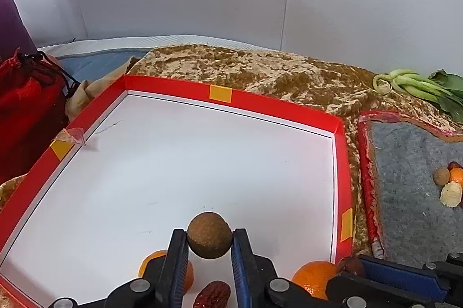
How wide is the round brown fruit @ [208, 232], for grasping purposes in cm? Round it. 2cm
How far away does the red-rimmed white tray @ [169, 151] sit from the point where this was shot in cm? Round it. 24cm
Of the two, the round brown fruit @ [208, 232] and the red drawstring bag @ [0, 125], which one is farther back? the red drawstring bag
